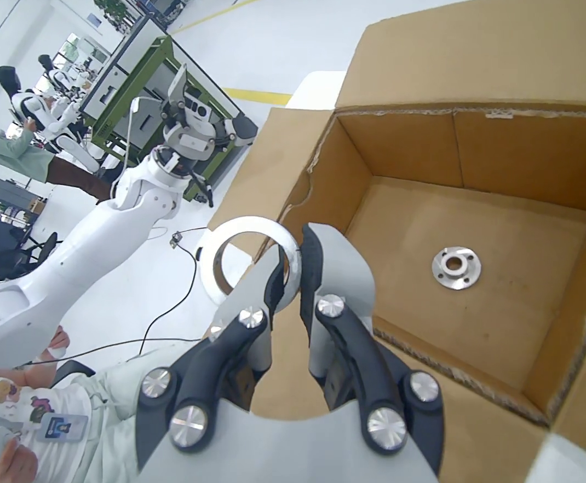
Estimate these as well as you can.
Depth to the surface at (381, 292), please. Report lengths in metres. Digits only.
0.384
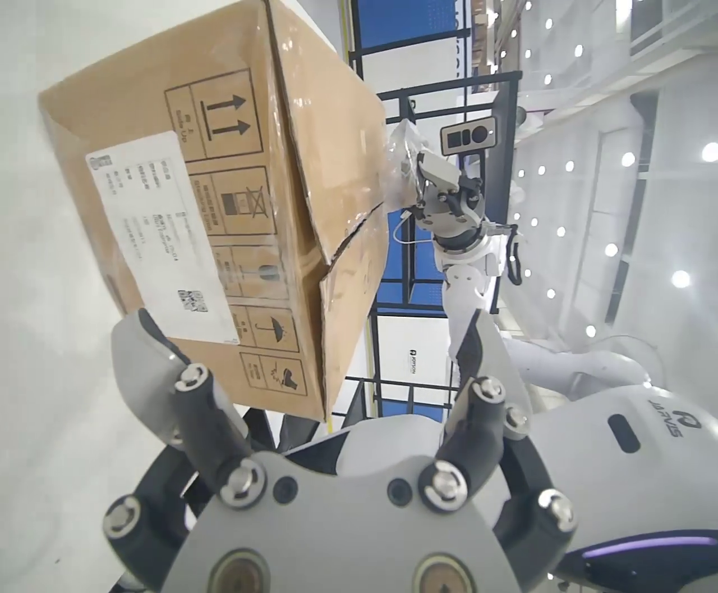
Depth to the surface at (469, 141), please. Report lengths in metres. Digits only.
0.314
